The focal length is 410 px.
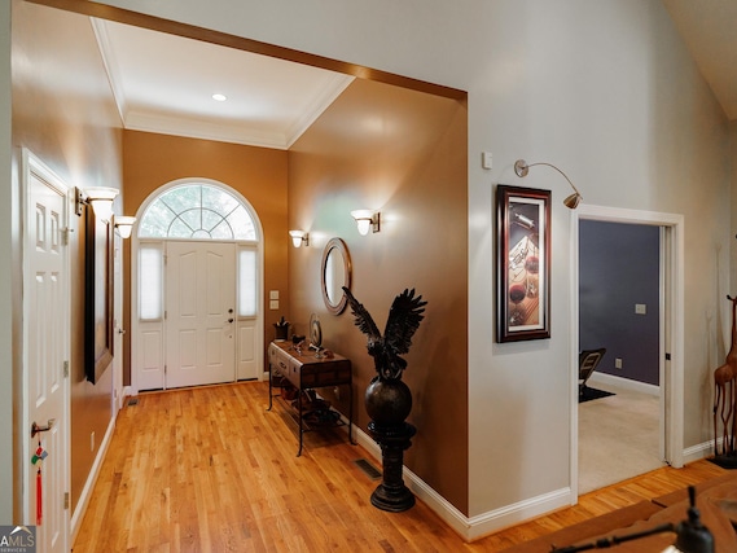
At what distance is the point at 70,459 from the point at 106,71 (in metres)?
3.38

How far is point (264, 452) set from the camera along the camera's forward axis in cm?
368

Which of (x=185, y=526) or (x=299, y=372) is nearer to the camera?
(x=185, y=526)

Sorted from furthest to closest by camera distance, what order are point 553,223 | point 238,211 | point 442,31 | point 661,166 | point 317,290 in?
1. point 238,211
2. point 317,290
3. point 661,166
4. point 553,223
5. point 442,31

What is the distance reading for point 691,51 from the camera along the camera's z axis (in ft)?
11.6

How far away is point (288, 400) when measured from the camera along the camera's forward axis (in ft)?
16.7

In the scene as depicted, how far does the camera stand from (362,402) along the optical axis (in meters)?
3.84

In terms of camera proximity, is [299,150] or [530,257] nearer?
[530,257]

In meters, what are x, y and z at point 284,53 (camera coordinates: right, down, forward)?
(-0.41, -1.08, 1.97)

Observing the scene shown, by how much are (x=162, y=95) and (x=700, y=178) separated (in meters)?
5.61

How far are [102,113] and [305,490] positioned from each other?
3.65 meters

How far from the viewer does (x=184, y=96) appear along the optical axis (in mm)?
4828

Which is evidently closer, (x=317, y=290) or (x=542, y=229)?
(x=542, y=229)

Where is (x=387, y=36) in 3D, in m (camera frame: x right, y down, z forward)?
(0.10, -1.28, 2.17)

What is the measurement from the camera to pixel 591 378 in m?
6.16

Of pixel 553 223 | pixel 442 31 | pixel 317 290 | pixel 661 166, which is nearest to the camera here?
pixel 442 31

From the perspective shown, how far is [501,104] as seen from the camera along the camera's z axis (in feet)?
8.51

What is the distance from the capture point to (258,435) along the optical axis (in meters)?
4.06

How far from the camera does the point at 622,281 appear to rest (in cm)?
575

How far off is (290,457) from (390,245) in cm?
205

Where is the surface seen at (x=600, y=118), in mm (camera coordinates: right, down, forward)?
(1722, -1174, 3026)

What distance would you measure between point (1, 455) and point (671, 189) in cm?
452

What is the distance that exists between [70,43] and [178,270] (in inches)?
141
